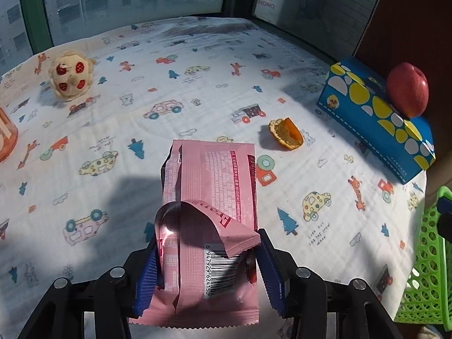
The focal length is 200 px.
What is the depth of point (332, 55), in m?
0.44
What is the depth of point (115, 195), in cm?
18.6
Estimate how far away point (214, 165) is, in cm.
12.3
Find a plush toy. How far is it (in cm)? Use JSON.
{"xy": [70, 70], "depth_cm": 20.9}
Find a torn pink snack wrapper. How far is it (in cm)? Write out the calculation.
Position in the image: (201, 203)
Endpoints: (155, 232), (259, 238)
Size in the image = √((259 − 155)² + (238 − 232)²) = 104 px
Actual size ≈ 5.6 cm
Distance from the camera = focal length × actual size ÷ size in the image = 200 × 5.6 ÷ 104 = 10.8 cm
